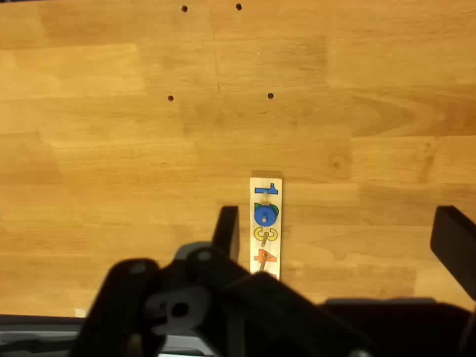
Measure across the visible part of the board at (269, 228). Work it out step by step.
Physical size ≈ 5.5 cm
Edges: (250, 228), (281, 228)
Size in pixels = 281 - 250 = 31 px
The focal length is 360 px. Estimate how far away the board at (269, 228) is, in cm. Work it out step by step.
Depth = focal length × physical size / size in pixels = 360 × 5.5 / 31 = 63.9 cm
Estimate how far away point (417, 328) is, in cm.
8.7
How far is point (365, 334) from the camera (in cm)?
8.1
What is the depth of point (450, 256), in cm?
14.8
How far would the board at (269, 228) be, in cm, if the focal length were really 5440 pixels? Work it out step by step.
Depth = focal length × physical size / size in pixels = 5440 × 5.5 / 31 = 965.2 cm
